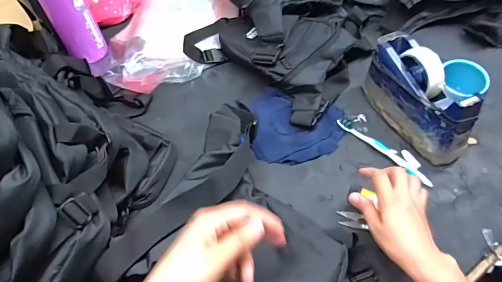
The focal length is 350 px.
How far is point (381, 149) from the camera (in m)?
0.564
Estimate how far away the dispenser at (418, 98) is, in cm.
56.8
